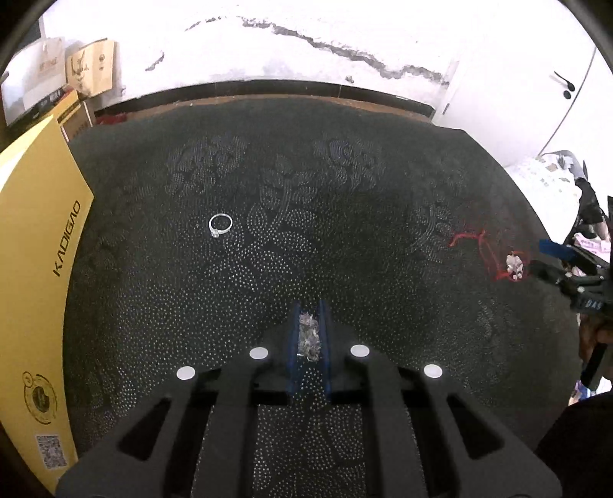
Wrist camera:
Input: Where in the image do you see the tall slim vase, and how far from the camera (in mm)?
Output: I can't see the tall slim vase here.
